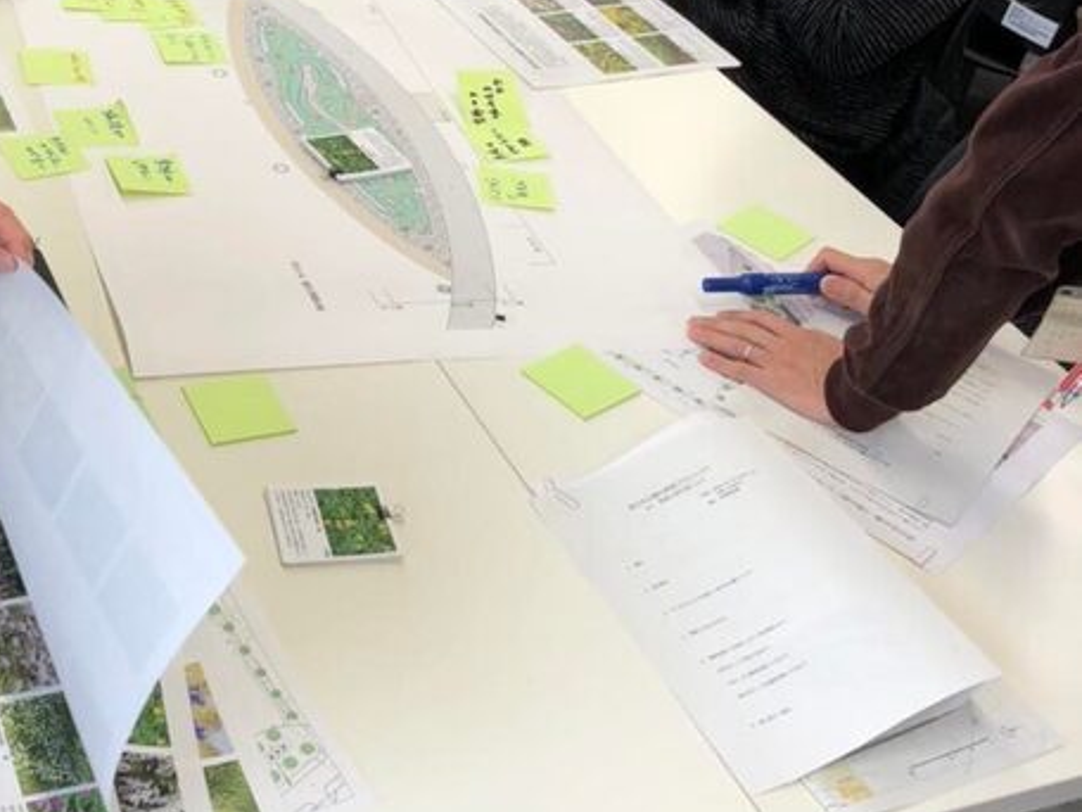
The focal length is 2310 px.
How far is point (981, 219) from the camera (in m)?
1.917
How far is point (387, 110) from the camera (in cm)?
232.6
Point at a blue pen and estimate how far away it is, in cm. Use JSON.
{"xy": [765, 283], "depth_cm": 213.8}
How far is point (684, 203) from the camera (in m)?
2.267
